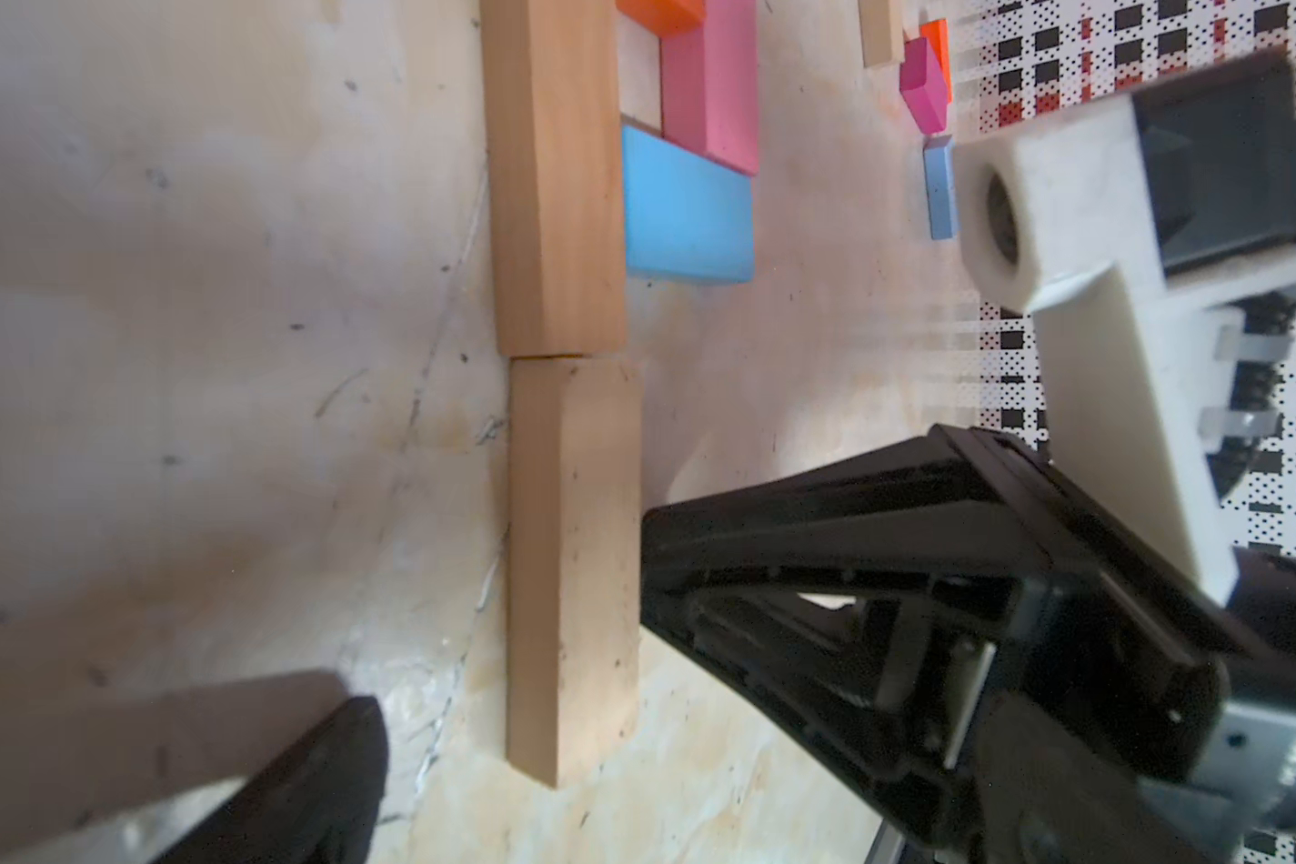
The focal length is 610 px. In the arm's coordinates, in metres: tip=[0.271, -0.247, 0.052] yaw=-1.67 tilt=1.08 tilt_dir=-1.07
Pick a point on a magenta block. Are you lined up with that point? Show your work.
Magenta block: at (708, 57)
Where the gripper would land if lowered straight down: (517, 678)
Error right in the picture ≈ 0.049 m
Error up in the picture ≈ 0.131 m
Picture right, in the arm's axes = (cos(yaw), sin(yaw)) = (cos(-1.67), sin(-1.67)) = (-0.099, -0.995)
Picture up, in the arm's axes = (-sin(yaw), cos(yaw)) = (0.995, -0.099)
Move = error right × picture right + error up × picture up = 0.049 × (-0.099, -0.995) + 0.131 × (0.995, -0.099) = (0.125, -0.062) m
New position = tip + move = (0.271, -0.247) + (0.125, -0.062) = (0.396, -0.309) m
Distance to move = √(0.125² + (-0.062)²) = 0.140 m
Lined up (within 0.02 m)? 0.140 ≥ 0.02, so no
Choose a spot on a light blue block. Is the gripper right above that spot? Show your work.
Light blue block: at (690, 201)
Where the gripper would land if lowered straight down: (517, 678)
Error right in the picture ≈ 0.043 m
Error up in the picture ≈ 0.095 m
Picture right, in the arm's axes = (cos(yaw), sin(yaw)) = (cos(-1.67), sin(-1.67)) = (-0.099, -0.995)
Picture up, in the arm's axes = (-sin(yaw), cos(yaw)) = (0.995, -0.099)
Move = error right × picture right + error up × picture up = 0.043 × (-0.099, -0.995) + 0.095 × (0.995, -0.099) = (0.090, -0.052) m
New position = tip + move = (0.271, -0.247) + (0.090, -0.052) = (0.361, -0.299) m
Distance to move = √(0.090² + (-0.052)²) = 0.104 m
Lined up (within 0.02 m)? 0.104 ≥ 0.02, so no
